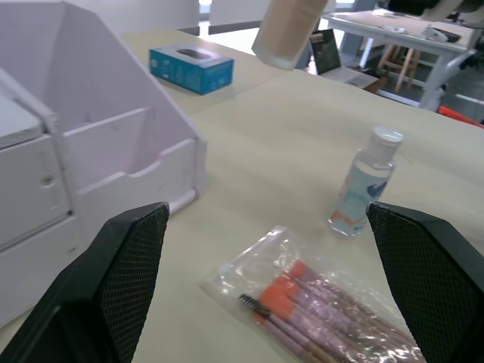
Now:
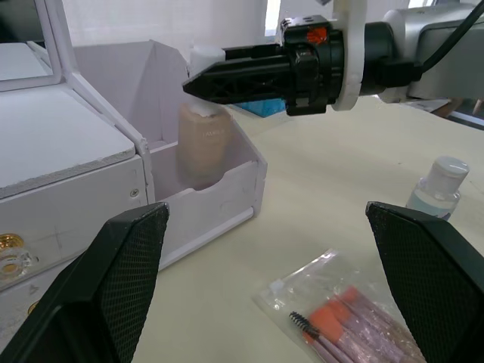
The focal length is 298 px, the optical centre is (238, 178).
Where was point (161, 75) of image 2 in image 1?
[79, 44]
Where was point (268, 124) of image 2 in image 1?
[208, 101]
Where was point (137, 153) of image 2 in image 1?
[46, 131]
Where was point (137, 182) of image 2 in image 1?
[49, 167]
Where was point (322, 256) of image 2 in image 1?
[269, 234]
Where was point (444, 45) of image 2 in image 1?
moved
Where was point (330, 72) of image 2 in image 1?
moved
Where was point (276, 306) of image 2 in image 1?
[225, 290]
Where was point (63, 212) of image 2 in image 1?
out of view
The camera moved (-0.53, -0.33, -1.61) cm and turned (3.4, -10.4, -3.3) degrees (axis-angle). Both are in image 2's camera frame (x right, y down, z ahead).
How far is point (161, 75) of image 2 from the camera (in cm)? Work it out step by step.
Match in image 1: (79, 44)
Lens distortion: small
With the camera's turn undone = (79, 44) rotated by (-3.4, 10.4, 3.3) degrees = (152, 67)
Disparity in x = 152 - 161 = -9 px, too small to triangulate
Estimated depth ≈ 32.3 cm
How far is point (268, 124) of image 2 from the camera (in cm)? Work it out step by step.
Match in image 1: (208, 101)
Lens distortion: small
With the camera's turn undone = (208, 101) rotated by (-3.4, 10.4, 3.3) degrees = (266, 120)
Disparity in y = 120 - 124 = -4 px, too small to triangulate
Estimated depth ≈ 49.5 cm
